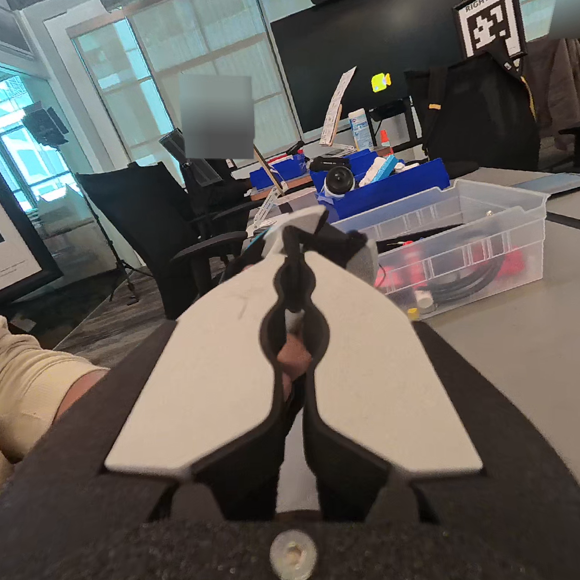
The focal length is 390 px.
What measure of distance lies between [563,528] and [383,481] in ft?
0.084

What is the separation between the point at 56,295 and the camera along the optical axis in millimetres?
4168

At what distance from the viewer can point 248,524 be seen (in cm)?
5.3

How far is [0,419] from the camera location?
0.392 metres

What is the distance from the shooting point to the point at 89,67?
4.767 meters

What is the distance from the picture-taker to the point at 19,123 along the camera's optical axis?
14.285 feet

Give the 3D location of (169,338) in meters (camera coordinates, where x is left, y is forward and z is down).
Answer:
(0.027, 0.090, 0.011)

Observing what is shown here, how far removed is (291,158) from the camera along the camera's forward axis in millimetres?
2045

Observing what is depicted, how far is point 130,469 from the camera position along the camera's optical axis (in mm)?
64

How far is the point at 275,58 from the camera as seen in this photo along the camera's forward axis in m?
4.829

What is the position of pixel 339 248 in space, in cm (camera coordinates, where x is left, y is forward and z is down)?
(-2.7, 20.3, -2.2)

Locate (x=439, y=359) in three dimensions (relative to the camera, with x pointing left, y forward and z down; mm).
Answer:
(-33, 84, 15)

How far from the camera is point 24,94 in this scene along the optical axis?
170.36 inches
